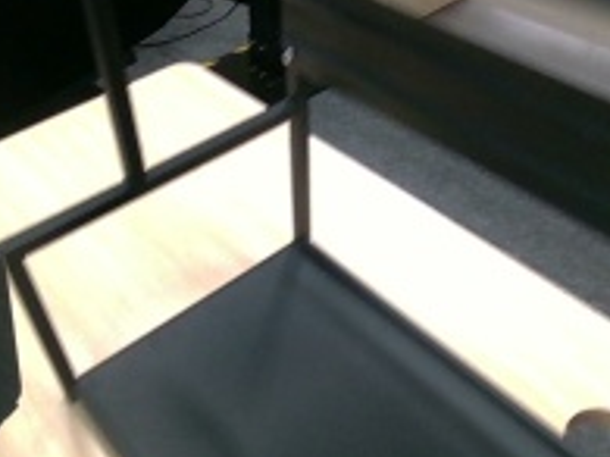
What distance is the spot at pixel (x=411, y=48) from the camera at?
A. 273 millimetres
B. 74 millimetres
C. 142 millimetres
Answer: A
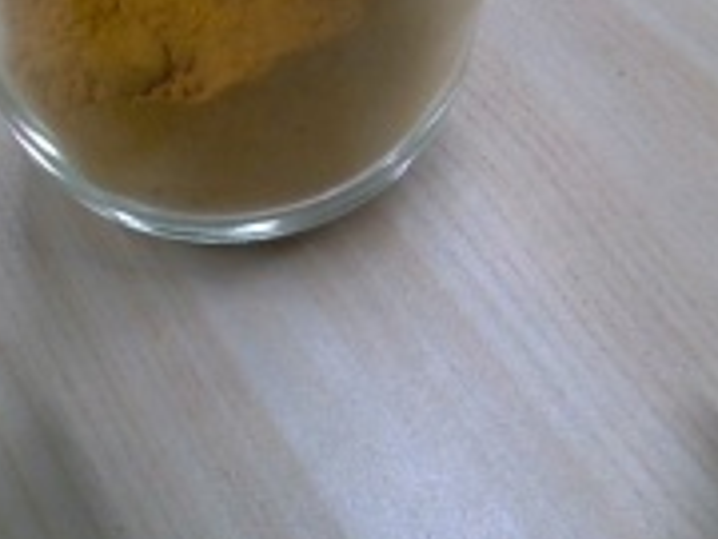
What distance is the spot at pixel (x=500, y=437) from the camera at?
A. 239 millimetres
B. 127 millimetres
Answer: B
